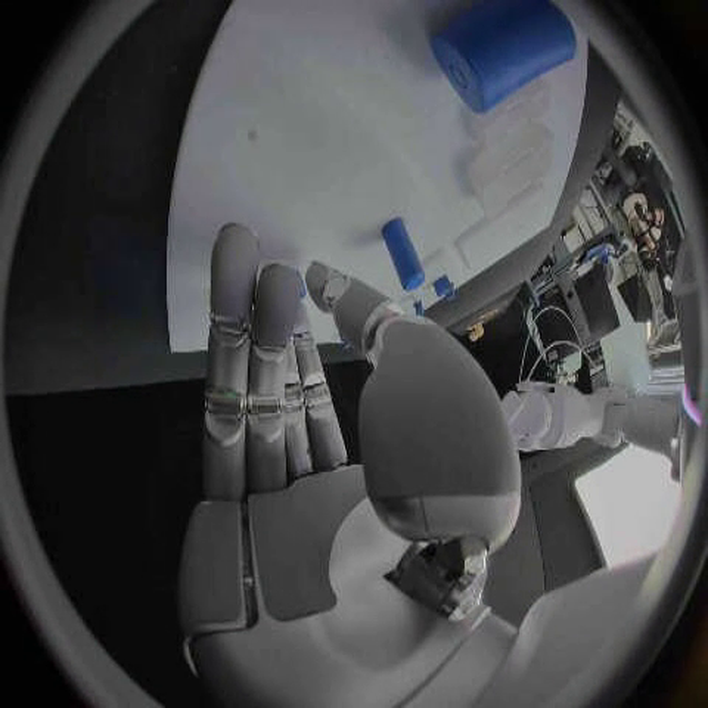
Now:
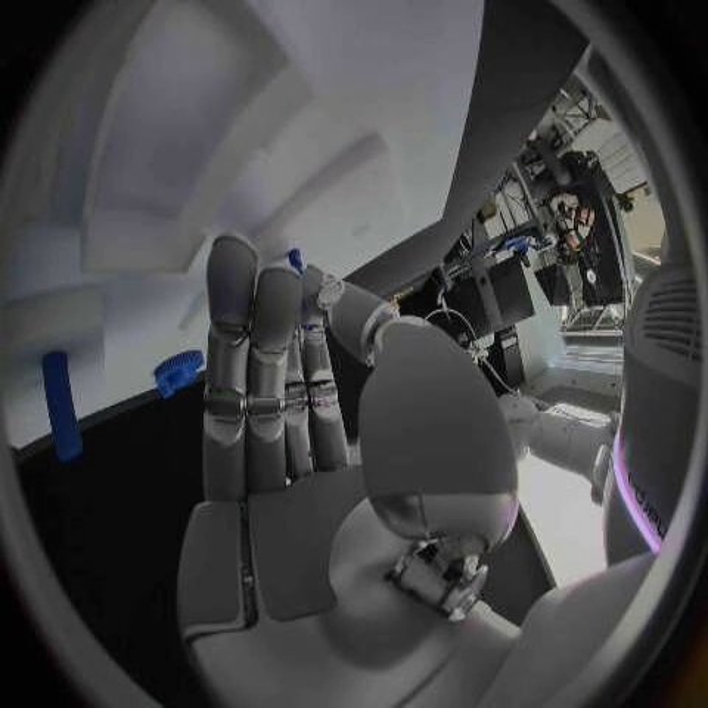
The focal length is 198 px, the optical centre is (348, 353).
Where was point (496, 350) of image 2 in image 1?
[582, 377]
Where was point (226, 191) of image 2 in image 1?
[494, 192]
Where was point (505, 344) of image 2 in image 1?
[592, 371]
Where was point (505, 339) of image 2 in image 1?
[593, 367]
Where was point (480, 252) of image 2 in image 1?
[564, 266]
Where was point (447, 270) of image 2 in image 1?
[535, 286]
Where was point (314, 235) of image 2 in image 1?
[501, 227]
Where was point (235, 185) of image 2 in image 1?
[497, 191]
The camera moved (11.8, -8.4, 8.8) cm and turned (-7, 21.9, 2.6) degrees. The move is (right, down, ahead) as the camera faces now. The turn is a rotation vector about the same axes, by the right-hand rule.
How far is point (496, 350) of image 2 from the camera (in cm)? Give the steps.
Match in image 1: (582, 377)
Lens distortion: too large to triangulate
Depth by eye ≈ 256.9 cm
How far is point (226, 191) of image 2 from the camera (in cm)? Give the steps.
Match in image 1: (494, 192)
Lens distortion: too large to triangulate
Depth by eye ≈ 5.9 cm
